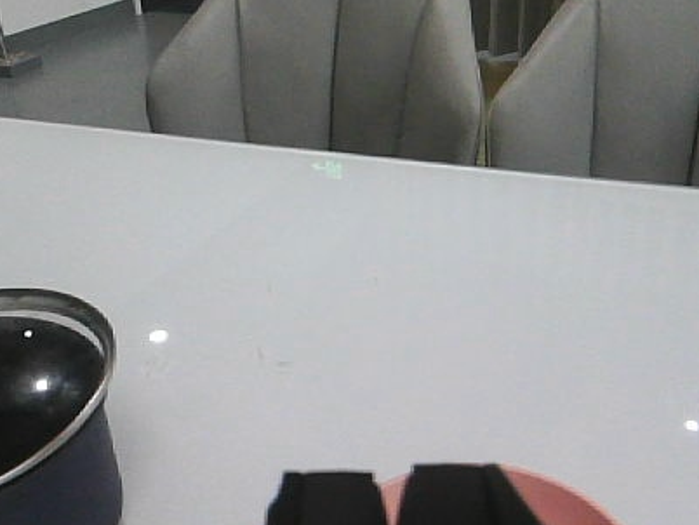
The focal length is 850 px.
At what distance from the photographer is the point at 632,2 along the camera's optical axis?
1079 mm

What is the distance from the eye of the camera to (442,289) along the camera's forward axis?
0.67m

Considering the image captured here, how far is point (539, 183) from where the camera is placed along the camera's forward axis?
854 mm

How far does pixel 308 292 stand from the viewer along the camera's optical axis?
677 millimetres

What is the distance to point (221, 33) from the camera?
1241mm

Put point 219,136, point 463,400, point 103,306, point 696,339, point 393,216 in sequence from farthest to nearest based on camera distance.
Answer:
point 219,136 > point 393,216 > point 103,306 > point 696,339 > point 463,400

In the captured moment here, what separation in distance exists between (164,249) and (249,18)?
59.3cm

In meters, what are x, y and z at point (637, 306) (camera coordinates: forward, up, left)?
(0.635, -0.033, -0.215)

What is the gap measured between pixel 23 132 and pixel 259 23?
375mm

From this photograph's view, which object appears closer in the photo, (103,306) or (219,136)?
(103,306)

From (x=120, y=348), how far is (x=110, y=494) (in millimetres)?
201

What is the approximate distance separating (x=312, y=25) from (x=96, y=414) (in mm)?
940

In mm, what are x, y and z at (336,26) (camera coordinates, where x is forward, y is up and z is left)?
(1244, 336, 18)

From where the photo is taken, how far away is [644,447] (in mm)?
493

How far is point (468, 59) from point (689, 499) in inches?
29.85

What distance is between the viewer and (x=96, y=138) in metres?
1.04

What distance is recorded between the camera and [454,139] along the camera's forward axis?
109.9 cm

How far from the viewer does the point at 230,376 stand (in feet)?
1.90

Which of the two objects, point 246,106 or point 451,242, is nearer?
point 451,242

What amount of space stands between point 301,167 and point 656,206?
36.3 cm

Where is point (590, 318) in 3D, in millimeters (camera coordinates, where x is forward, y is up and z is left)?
(623, -42, -177)

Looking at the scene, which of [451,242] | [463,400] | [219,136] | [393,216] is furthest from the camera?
[219,136]
